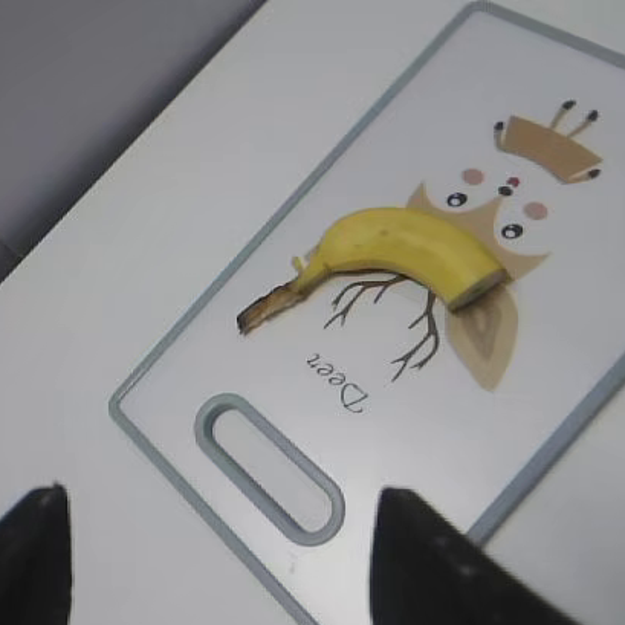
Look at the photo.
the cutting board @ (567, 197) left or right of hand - Right
